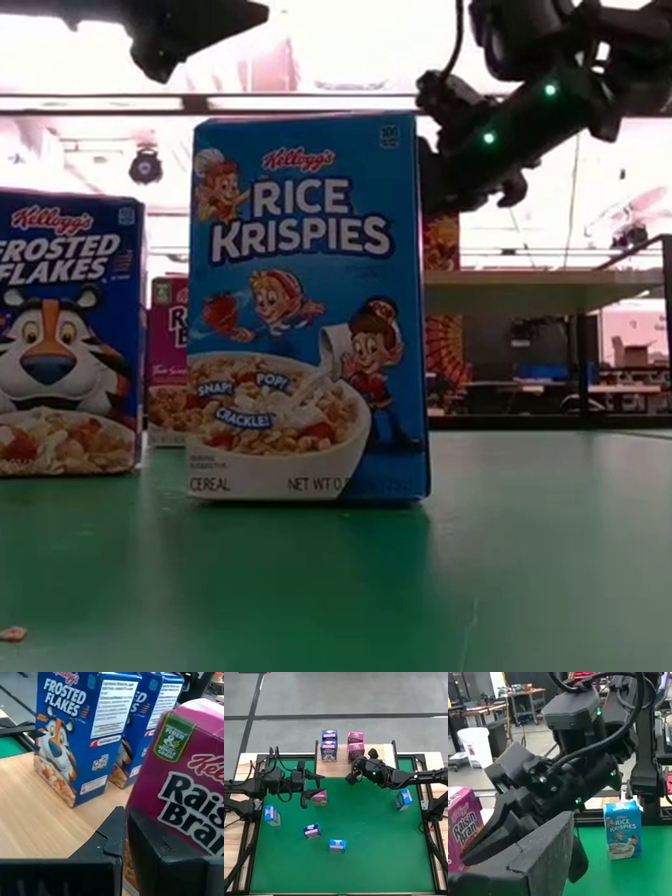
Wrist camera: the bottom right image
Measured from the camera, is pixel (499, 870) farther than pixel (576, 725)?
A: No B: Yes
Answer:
A
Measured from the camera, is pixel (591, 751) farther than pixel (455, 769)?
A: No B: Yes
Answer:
A
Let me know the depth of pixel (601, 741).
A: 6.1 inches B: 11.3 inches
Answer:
B
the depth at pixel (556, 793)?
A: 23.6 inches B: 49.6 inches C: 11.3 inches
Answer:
C
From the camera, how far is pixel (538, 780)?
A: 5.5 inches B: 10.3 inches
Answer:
B
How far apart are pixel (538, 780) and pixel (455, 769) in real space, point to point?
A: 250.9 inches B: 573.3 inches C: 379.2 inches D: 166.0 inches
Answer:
D
